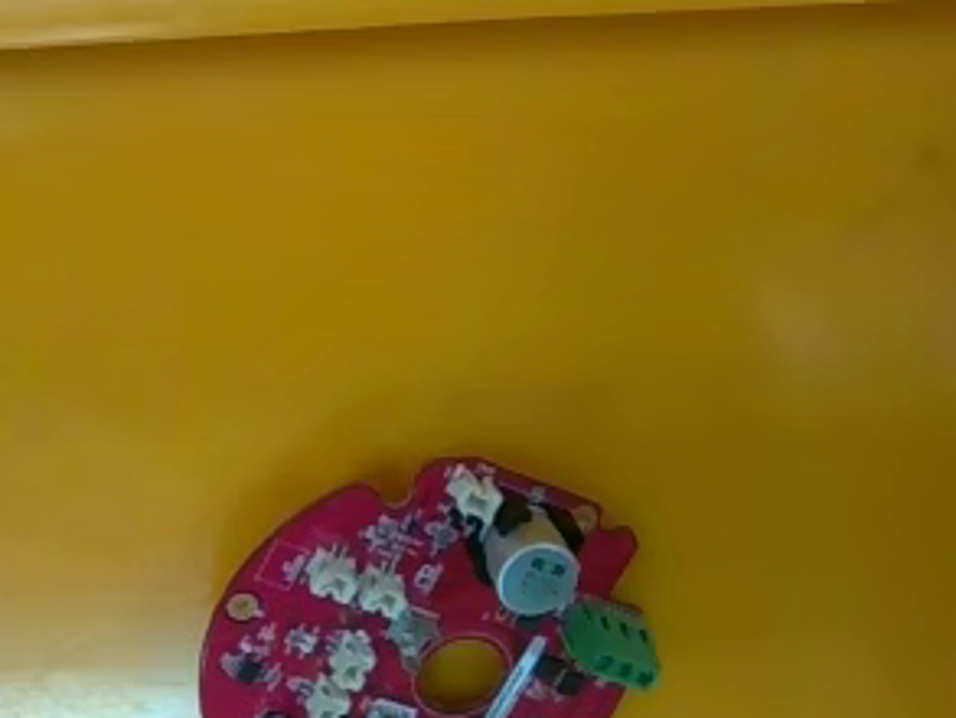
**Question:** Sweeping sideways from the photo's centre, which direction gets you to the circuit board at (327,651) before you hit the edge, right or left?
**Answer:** left

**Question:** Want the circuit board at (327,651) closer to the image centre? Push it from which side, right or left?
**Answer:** left

